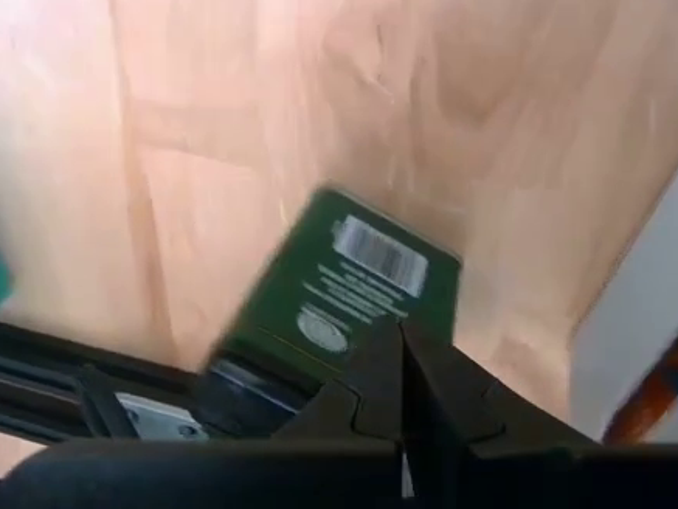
true distance the spot at (311, 112) to the spot at (17, 432):
27 cm
true distance the spot at (407, 95) to the spot at (224, 143):
6 cm
true distance the spot at (487, 277) to the spot at (359, 457):
15 cm
closer to viewer the spot at (359, 457) vs the spot at (311, 112):
the spot at (359, 457)
the spot at (17, 432) depth estimate:
29 cm
the spot at (407, 95) camera range:
15 cm
